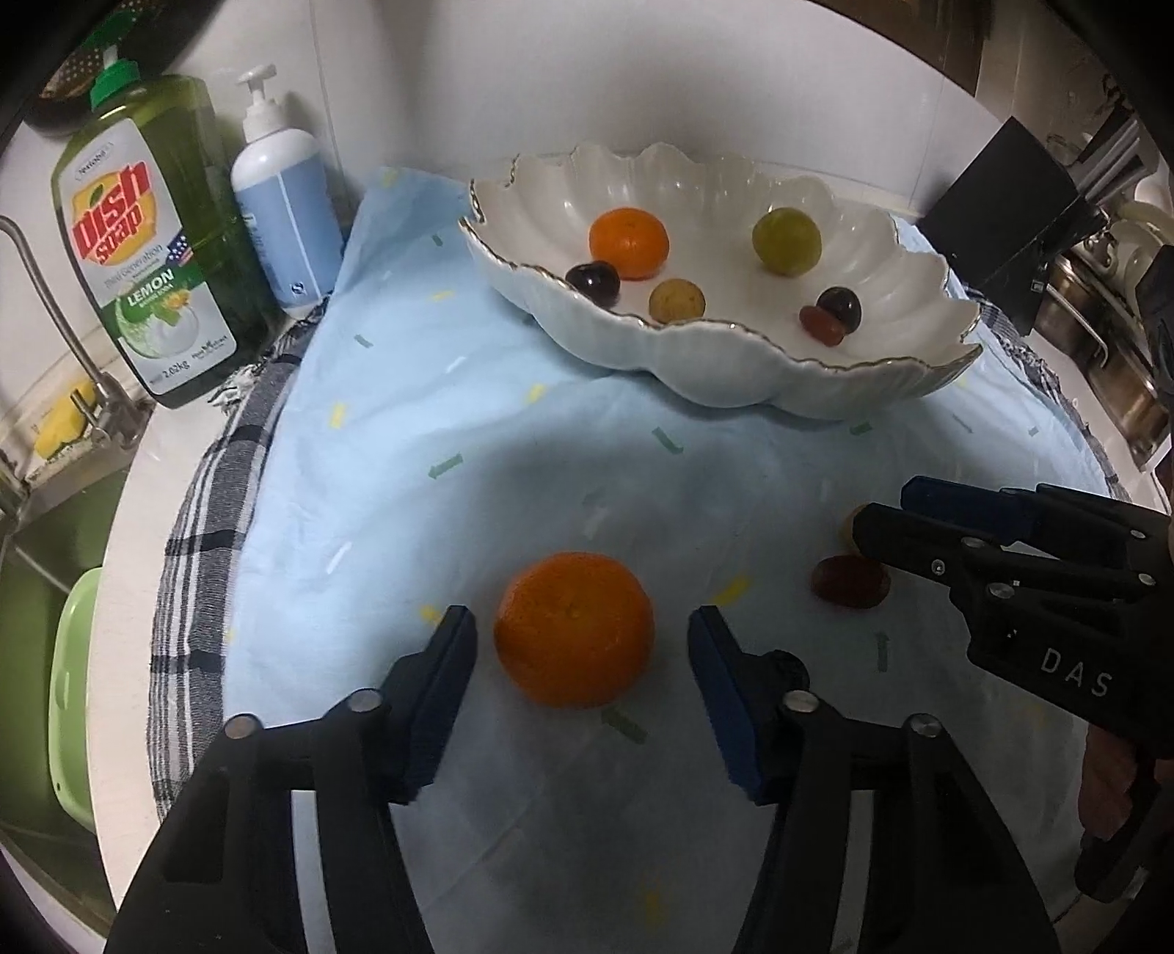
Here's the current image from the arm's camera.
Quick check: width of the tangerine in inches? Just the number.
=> 1.7
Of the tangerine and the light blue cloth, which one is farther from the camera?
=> light blue cloth
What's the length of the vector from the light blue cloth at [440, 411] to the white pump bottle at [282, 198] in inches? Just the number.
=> 7.0
